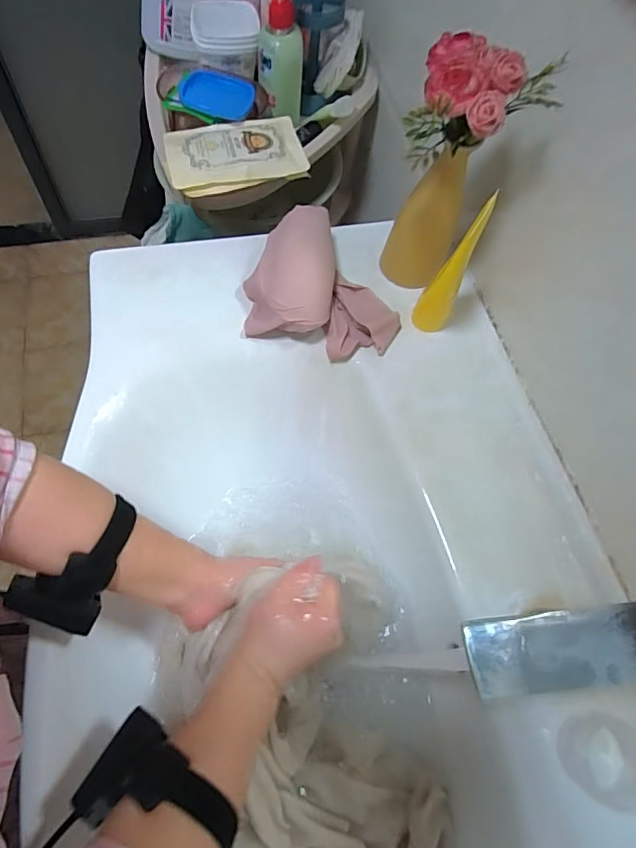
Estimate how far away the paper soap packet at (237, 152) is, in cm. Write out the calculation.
Edges: (166, 168), (302, 146)
Actual span ≈ 17.6 cm
Apparent span = √((302 - 166)² + (168 - 146)²) = 138 px
Focal length ≈ 470 px
Distance from the camera = focal length · actual span / apparent span = 470 · 17.6 / 138 = 59.9 cm
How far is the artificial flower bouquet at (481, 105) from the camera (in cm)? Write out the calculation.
Edges: (418, 106), (559, 106)
Actual span ≈ 11.5 cm
Apparent span = 559 - 418 = 141 px
Distance from the camera = focal length · actual span / apparent span = 470 · 11.5 / 141 = 38.3 cm
